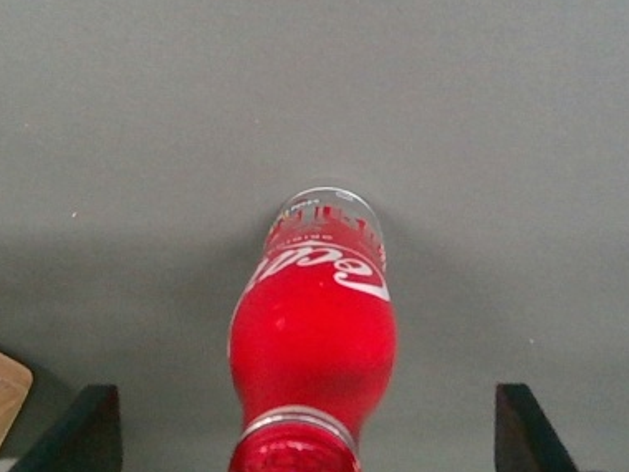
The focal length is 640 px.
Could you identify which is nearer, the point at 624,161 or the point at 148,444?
the point at 624,161

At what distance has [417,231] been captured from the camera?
1.003ft

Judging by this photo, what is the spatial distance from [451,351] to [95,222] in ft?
0.609

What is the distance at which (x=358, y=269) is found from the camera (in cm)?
19.8

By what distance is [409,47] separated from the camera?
28.0 centimetres

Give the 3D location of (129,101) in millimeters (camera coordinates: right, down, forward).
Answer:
(-84, -62, 291)

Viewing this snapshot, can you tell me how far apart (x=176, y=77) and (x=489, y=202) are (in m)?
0.157

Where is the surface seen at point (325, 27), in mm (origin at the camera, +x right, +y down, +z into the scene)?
(5, -93, 278)

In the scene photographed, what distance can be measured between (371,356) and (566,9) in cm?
19.2

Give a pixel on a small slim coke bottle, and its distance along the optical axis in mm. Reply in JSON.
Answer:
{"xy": [308, 418], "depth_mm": 138}

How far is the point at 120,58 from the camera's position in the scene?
0.285 meters

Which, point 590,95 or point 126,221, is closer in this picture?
point 590,95

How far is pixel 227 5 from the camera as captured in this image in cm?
27.7

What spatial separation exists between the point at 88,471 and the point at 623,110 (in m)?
0.265

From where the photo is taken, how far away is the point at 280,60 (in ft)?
0.930

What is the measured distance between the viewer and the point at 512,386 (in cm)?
13.3

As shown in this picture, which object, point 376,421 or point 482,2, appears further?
point 376,421

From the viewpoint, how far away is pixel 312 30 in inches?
10.98
